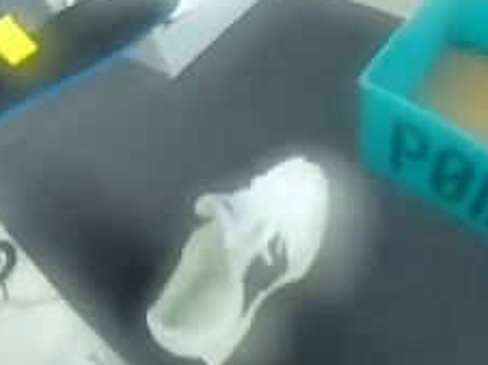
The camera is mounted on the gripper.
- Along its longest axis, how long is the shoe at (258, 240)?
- around 263 millimeters
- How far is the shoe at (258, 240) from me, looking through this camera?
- around 491 millimeters
